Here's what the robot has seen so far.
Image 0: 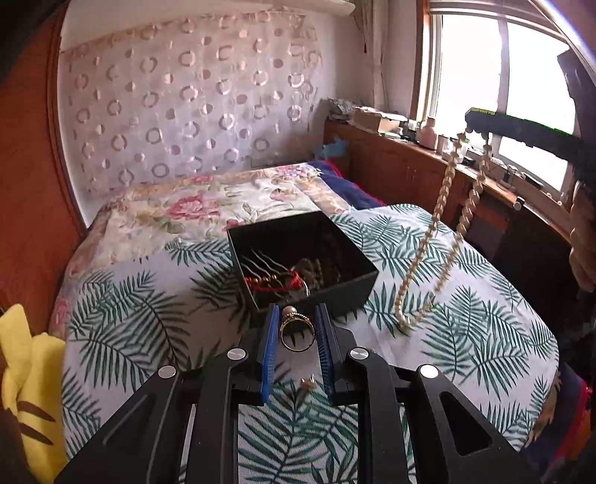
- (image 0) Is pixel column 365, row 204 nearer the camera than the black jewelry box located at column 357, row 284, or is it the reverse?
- the black jewelry box located at column 357, row 284
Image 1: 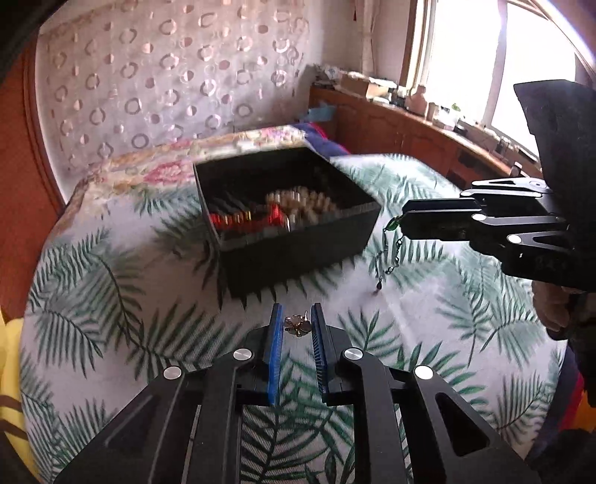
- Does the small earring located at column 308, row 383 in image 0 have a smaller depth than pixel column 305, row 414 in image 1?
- no
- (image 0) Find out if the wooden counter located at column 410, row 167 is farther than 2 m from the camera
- no
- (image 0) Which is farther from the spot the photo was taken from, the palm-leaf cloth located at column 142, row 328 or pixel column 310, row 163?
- pixel column 310, row 163
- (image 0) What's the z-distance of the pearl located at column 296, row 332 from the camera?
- approx. 0.225 m
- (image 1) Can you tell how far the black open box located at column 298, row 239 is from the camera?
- approx. 0.148 m
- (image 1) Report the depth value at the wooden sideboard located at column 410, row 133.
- approx. 1.176 m
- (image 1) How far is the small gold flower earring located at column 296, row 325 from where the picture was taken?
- approx. 0.118 m
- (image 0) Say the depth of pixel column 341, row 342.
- approx. 0.087 m
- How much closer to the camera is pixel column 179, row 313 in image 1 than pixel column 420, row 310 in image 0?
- 0.095 m
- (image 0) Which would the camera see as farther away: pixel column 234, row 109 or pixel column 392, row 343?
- pixel column 234, row 109
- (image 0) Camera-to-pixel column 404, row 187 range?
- approx. 1.435 m
